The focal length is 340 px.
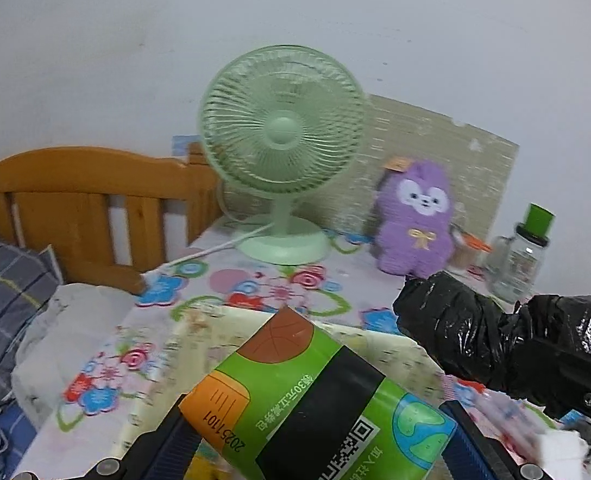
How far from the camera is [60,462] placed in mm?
181

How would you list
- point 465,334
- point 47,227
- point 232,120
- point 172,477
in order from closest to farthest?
point 172,477 < point 465,334 < point 232,120 < point 47,227

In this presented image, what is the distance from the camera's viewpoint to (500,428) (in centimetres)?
26.5

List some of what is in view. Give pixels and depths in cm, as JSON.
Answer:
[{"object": "flowered tablecloth", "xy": [260, 278], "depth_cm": 47.9}, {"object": "green tissue pack", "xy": [322, 444], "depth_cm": 7.8}, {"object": "wooden bed", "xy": [92, 202], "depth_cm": 70.6}]

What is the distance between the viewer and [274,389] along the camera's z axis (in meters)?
0.092

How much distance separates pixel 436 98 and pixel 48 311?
0.892m

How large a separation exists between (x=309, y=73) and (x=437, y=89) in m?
0.305

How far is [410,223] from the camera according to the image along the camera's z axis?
531 millimetres

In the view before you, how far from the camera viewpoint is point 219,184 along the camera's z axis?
2.127 feet

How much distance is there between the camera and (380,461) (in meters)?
0.074

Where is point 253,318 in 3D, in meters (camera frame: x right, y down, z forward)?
(-0.032, 0.058, 0.245)

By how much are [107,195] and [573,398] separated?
0.852m

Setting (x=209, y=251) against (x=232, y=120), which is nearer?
(x=232, y=120)

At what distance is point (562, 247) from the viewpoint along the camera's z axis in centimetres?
60.0

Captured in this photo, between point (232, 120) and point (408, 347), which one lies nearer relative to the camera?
point (408, 347)

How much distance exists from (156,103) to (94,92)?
18.6 centimetres

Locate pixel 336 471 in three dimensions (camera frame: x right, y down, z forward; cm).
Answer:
(1.0, 6.1, 7.3)

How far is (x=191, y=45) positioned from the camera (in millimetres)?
570
